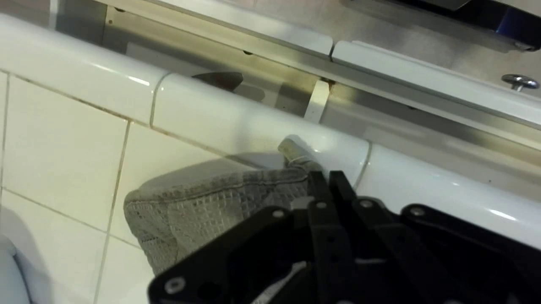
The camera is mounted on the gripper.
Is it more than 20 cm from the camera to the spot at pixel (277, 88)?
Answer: Yes
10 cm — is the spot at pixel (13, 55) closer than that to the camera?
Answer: No
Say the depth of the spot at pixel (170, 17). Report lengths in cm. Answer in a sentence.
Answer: The camera is separated from the spot at pixel (170, 17) by 31.1 cm.
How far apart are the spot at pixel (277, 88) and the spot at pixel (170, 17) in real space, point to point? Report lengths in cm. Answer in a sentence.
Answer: The spot at pixel (170, 17) lies at a distance from the spot at pixel (277, 88) of about 14.9 cm.
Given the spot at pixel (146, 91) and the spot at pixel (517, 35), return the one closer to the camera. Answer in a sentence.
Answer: Of the spot at pixel (146, 91) and the spot at pixel (517, 35), the lower depth value goes to the spot at pixel (146, 91).
